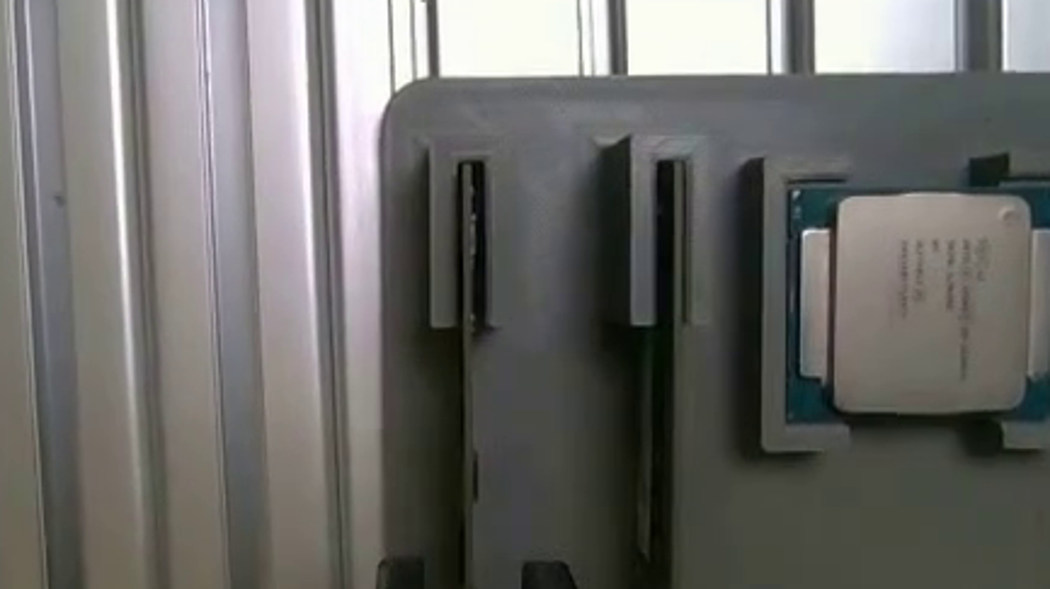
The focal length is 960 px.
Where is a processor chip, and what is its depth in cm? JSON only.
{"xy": [932, 265], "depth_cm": 18.0}
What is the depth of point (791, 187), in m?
0.18
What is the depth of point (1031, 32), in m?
0.20
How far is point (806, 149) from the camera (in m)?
0.19
